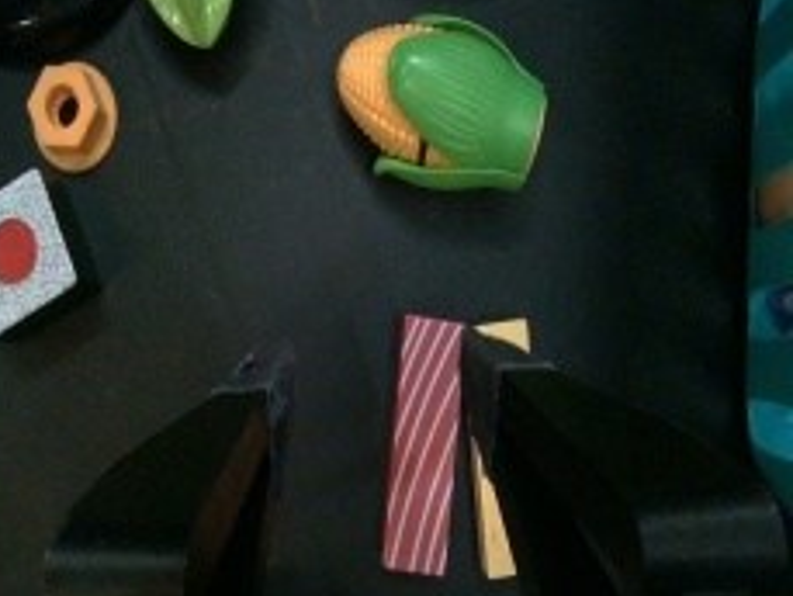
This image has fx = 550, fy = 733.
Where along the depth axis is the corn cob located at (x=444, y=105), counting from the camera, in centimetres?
~19.3cm
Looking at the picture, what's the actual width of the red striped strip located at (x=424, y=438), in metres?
~0.025m
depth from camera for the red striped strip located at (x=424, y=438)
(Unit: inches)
~8.4in
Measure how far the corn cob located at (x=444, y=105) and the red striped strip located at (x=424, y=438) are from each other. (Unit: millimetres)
~95mm
